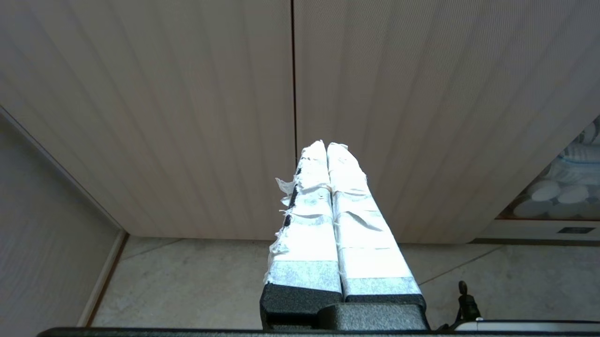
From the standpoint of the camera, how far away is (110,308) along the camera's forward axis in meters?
0.691

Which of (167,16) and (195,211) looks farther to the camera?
(195,211)

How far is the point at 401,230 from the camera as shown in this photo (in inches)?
27.13

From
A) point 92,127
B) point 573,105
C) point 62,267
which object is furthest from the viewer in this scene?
point 62,267

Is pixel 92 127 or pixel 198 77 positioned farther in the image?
pixel 92 127

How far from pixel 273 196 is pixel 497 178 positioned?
0.399m

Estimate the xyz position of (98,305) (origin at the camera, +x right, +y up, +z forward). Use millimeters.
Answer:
(-468, -306, 693)

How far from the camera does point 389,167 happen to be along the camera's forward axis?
50.7 centimetres

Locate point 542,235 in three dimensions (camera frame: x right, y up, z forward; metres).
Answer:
(0.580, -0.152, 0.729)

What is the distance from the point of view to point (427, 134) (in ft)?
1.450

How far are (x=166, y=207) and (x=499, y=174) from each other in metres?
0.632

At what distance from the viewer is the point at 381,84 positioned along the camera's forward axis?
37.2cm

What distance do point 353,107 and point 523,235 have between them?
0.622m

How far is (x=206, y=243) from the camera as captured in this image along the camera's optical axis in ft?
2.602

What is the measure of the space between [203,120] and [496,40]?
1.211 ft

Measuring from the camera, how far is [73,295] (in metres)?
0.629

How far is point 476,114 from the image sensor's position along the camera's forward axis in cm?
40.9

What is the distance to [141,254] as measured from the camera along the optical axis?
2.535 feet

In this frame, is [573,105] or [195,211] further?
[195,211]

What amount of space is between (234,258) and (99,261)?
0.311 m

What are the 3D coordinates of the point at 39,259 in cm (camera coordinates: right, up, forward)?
(-47.8, -15.8, 54.9)

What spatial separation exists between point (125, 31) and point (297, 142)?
25.3 cm

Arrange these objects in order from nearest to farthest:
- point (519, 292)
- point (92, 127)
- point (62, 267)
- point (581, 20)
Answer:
point (581, 20) < point (92, 127) < point (62, 267) < point (519, 292)
